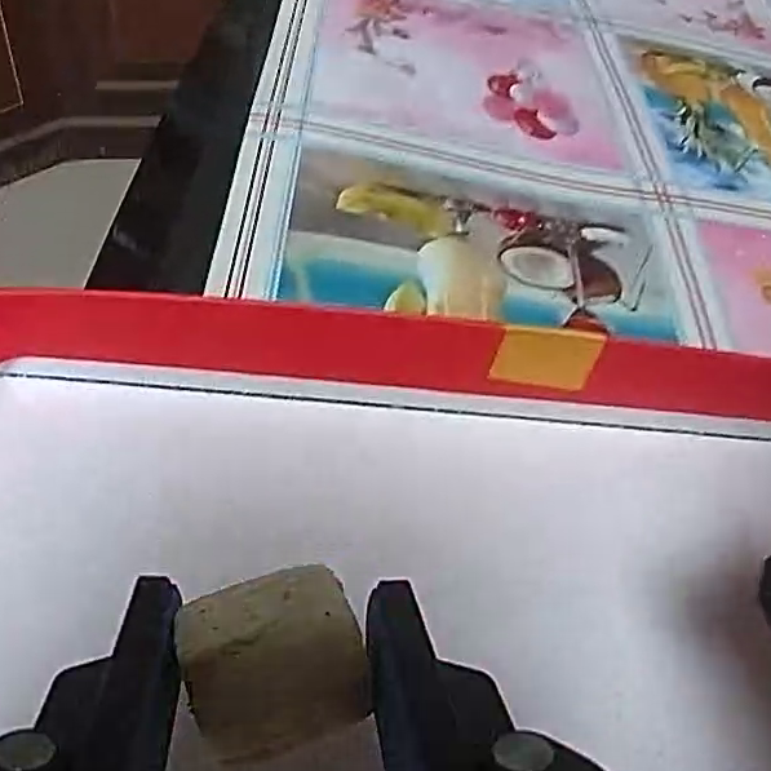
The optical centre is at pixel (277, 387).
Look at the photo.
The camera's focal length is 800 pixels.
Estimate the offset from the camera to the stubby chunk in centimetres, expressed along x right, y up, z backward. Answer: (0.0, -3.6, -10.3)
